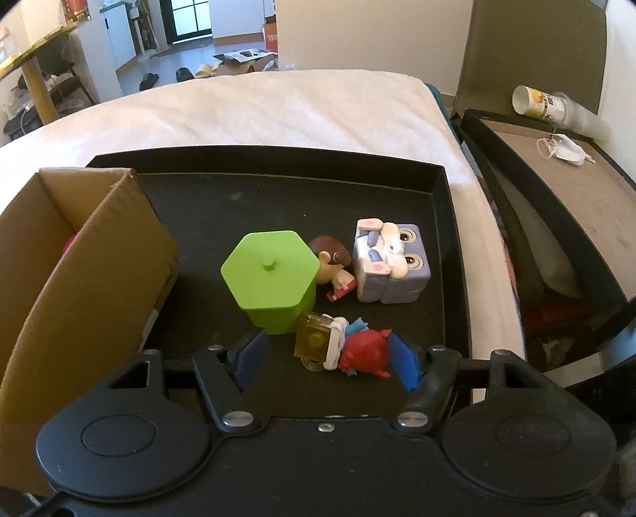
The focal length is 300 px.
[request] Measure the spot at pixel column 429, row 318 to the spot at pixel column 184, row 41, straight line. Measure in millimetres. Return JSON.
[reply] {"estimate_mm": 3423}
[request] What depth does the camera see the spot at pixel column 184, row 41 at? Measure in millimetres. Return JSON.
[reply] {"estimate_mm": 2170}
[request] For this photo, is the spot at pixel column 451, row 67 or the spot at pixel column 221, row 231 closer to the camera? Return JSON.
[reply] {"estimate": "spot at pixel column 221, row 231"}
